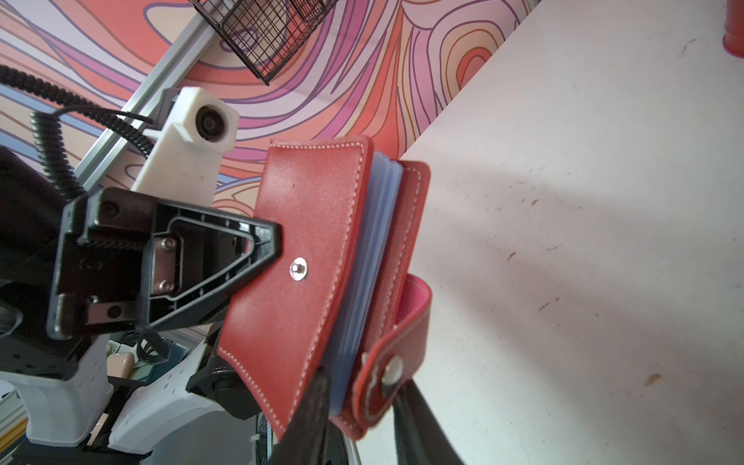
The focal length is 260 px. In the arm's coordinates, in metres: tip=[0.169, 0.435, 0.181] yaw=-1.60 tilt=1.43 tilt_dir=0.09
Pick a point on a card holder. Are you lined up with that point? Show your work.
Card holder: pixel (283, 314)
Spot straight below the gripper: (353, 380)
Error right in the picture ≈ -0.019 m
Error up in the picture ≈ 0.022 m
Picture right, in the arm's axes = (cos(yaw), sin(yaw)) = (cos(-1.60), sin(-1.60)) = (-0.029, -1.000)
Picture up, in the arm's axes = (-sin(yaw), cos(yaw)) = (1.000, -0.029)
Move = error right · picture right + error up · picture up = -0.019 · (-0.029, -1.000) + 0.022 · (1.000, -0.029) = (0.023, 0.018) m
Target = tip + move = (0.169, 0.435) + (0.023, 0.018) = (0.192, 0.453) m
Distance to move = √(0.023² + 0.018²) = 0.029 m
Lined up (within 0.02 m)? 0.029 ≥ 0.02, so no
